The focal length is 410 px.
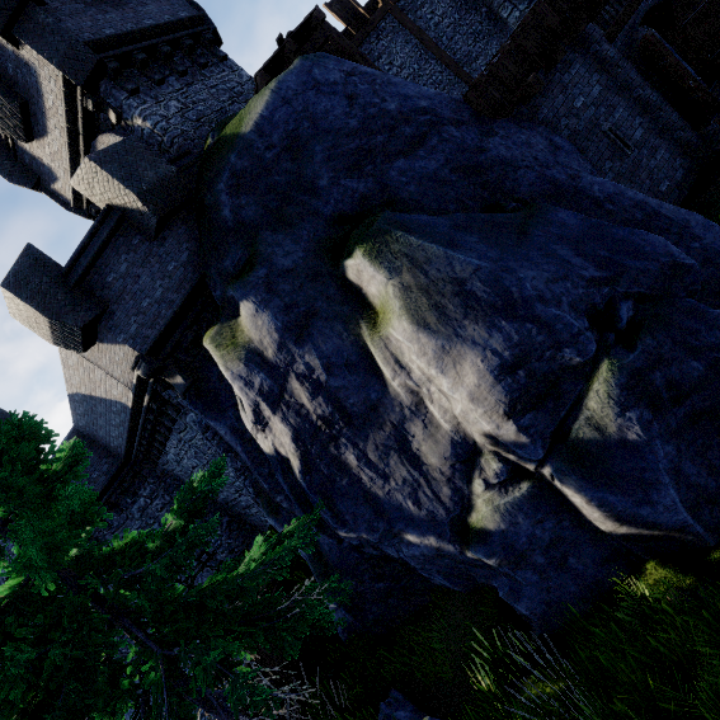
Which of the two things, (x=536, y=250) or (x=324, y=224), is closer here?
(x=536, y=250)

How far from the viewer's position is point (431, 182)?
8.14 metres

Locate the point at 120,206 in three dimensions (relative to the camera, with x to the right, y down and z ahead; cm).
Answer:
(-542, -347, 904)

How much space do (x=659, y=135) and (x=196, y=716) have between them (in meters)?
14.7

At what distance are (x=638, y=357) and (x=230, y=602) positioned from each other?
6.95m

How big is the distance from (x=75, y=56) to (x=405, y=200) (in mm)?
9199

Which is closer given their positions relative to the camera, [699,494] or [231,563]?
[699,494]

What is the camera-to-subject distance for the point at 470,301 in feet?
20.3

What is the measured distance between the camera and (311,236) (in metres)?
8.09

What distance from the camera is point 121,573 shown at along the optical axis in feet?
19.4

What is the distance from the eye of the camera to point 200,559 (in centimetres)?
1945

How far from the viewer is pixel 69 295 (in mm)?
9255

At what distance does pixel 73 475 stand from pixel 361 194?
7.55 meters

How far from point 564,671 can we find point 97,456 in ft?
61.7

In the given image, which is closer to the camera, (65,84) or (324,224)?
(324,224)

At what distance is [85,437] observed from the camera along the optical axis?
17505mm

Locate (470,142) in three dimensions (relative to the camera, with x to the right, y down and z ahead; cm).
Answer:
(227, -449, 844)

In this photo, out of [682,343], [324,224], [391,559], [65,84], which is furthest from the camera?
[65,84]

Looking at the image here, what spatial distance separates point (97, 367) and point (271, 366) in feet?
21.8

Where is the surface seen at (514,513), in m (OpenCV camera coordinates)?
(2.35, 2.33, 6.23)

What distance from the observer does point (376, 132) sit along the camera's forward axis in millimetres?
8622

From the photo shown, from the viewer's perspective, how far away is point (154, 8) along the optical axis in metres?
11.9

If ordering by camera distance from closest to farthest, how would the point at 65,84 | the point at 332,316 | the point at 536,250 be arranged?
the point at 536,250 → the point at 332,316 → the point at 65,84
